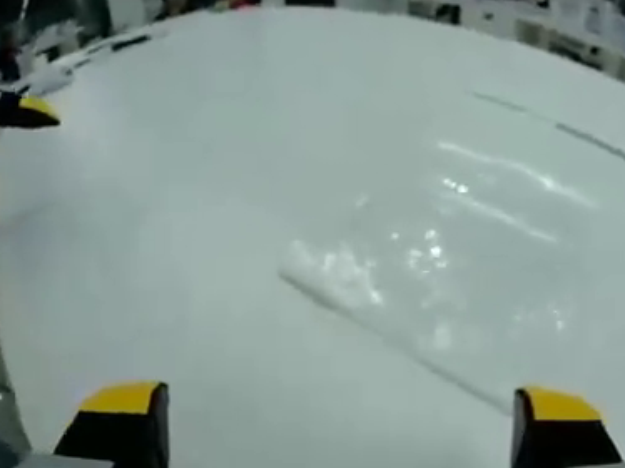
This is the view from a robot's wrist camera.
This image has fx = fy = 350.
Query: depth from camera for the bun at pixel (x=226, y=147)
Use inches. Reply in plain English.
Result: The camera can't see the bun from here.
